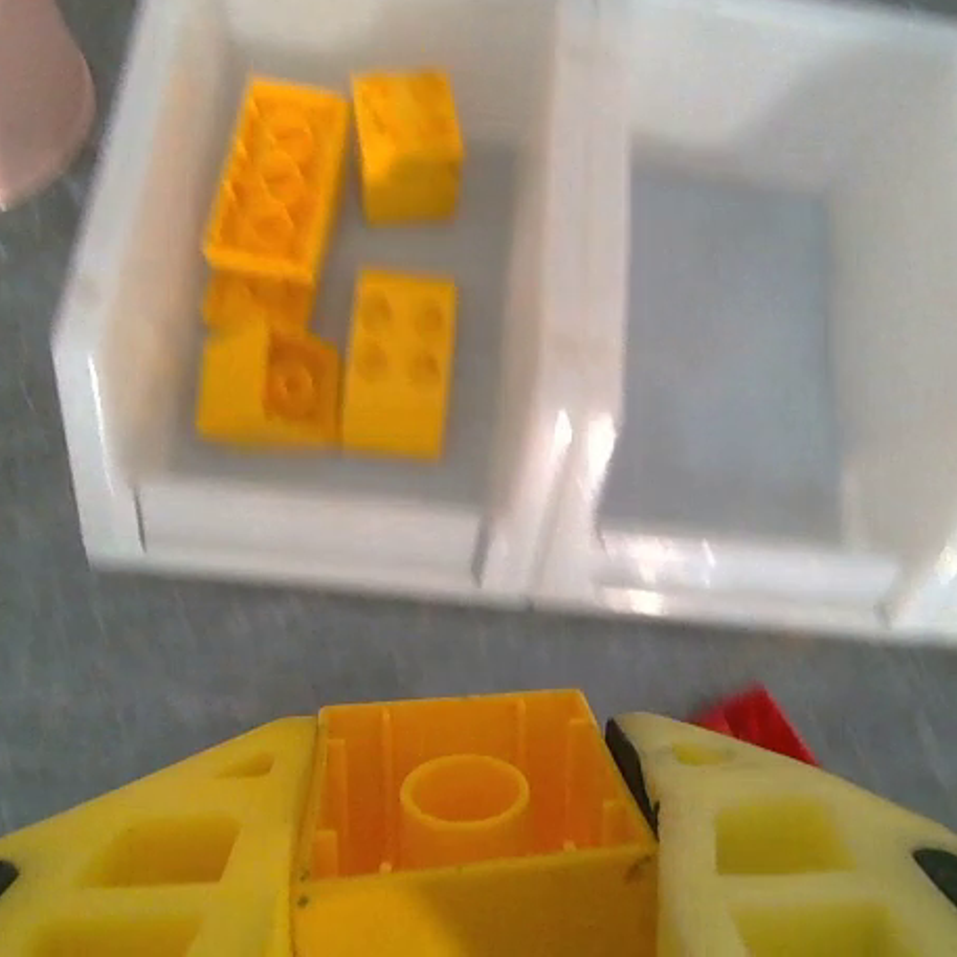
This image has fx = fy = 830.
If a tape measure were stretched from the yellow-orange plastic brick located at x=476, y=826 to the yellow-orange lego located at x=266, y=375, which way would it unroll in the image, left or right? left
Of the yellow-orange lego located at x=266, y=375 and the yellow-orange plastic brick located at x=476, y=826, is the yellow-orange plastic brick located at x=476, y=826 the one that isn't nearer the camera? no
Compared with panning right, does panning the camera left carry less or more chance of the yellow-orange lego located at x=266, y=375 blocking the middle of the view? more
If a waterline drawn on the image rose steadily from its bottom edge, which of the yellow-orange lego located at x=266, y=375 or the yellow lego located at x=411, y=145 would it reach first? the yellow-orange lego
If the picture were mirrored top-to-bottom, would the yellow lego located at x=411, y=145 then sit nearer the top edge than the yellow-orange lego located at x=266, y=375? no
